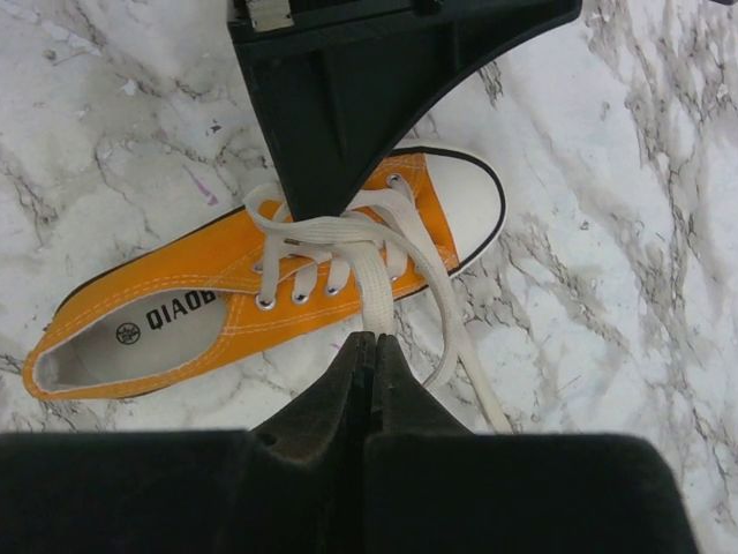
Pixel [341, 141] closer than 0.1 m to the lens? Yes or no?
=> no
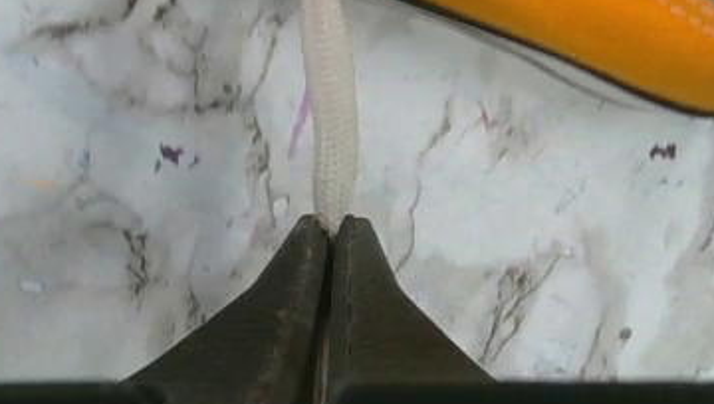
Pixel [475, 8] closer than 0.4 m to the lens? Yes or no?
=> yes
